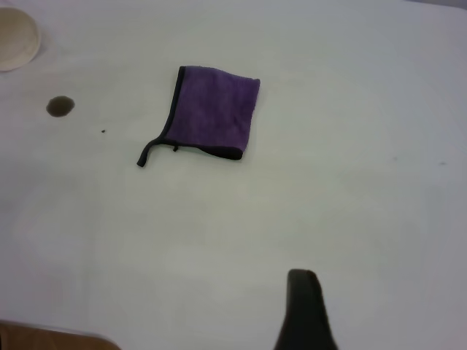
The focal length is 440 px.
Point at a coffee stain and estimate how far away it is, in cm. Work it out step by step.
Location: (60, 106)
Opposite edges: (46, 106), (74, 106)
Size in the image = 74 - 46 = 28 px
Physical size ≈ 3.6 cm
Distance from the camera = focal length * physical size / size in the image = 440 * 3.6 / 28 = 56.6 cm
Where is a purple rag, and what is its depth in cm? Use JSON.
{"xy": [214, 111], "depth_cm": 57.3}
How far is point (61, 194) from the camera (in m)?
0.521
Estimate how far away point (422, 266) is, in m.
0.488
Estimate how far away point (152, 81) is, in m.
0.615
